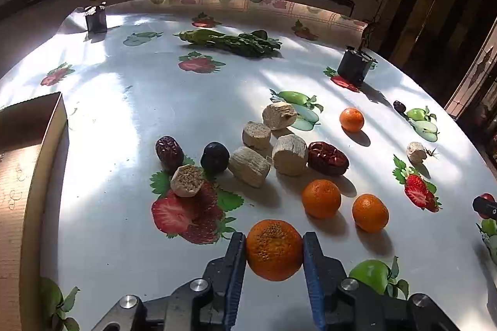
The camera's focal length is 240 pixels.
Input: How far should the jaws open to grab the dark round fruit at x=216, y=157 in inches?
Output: about 0.9 inches
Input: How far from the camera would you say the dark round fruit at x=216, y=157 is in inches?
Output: about 7.7 inches
